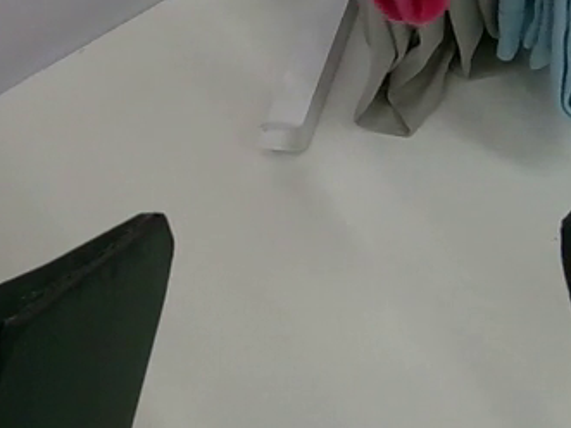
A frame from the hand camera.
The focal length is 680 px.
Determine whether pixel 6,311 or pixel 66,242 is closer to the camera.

pixel 6,311

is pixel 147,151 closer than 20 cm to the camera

No

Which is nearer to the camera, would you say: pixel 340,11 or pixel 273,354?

pixel 273,354

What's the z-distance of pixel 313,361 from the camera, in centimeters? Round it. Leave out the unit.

40

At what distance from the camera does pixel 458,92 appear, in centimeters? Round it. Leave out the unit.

47

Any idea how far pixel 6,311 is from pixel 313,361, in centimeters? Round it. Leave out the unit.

31

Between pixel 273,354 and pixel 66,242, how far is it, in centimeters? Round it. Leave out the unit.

18

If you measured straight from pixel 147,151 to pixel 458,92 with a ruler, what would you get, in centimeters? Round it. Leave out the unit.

23

